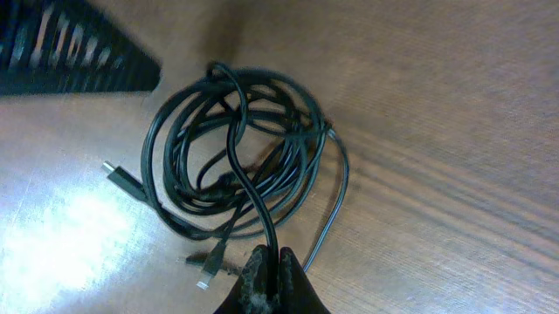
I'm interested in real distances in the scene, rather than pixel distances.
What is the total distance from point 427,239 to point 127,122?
0.249 metres

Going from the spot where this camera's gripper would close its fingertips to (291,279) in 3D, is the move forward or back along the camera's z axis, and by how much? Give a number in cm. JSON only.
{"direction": "back", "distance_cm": 2.6}

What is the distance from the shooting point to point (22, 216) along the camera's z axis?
0.268 meters

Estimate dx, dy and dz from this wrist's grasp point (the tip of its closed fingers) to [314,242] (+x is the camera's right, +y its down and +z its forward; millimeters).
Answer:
(27, 27, 106)

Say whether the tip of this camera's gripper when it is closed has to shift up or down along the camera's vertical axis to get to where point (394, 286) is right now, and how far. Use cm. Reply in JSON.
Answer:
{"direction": "down", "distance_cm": 5.2}

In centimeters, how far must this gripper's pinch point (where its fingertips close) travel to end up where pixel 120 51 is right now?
9.9

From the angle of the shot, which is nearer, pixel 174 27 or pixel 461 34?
pixel 461 34

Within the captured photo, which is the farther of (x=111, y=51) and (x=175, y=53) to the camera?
(x=175, y=53)

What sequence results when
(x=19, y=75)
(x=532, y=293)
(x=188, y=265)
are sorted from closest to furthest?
1. (x=19, y=75)
2. (x=532, y=293)
3. (x=188, y=265)

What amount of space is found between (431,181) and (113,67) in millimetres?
188

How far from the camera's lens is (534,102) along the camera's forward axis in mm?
171

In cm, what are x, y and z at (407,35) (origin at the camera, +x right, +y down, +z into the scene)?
(8.8, -8.2, 19.0)

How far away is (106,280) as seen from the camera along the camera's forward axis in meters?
0.243

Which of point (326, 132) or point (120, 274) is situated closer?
point (326, 132)

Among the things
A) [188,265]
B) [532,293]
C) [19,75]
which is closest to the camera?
[19,75]

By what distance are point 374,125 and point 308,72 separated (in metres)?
0.060

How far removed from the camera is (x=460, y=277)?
0.583 feet

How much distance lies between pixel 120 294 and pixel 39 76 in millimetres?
209

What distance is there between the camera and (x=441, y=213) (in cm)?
18.2

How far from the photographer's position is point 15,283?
0.876ft

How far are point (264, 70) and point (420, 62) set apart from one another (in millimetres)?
107

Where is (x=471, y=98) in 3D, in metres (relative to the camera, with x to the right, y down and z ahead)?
(0.124, -0.037, 0.180)

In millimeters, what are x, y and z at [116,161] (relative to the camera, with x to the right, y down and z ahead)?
(-139, 5, 244)

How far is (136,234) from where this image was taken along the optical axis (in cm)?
23.7

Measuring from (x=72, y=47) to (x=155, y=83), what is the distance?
3.2 cm

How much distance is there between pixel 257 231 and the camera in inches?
8.25

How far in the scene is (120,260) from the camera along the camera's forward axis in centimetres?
24.0
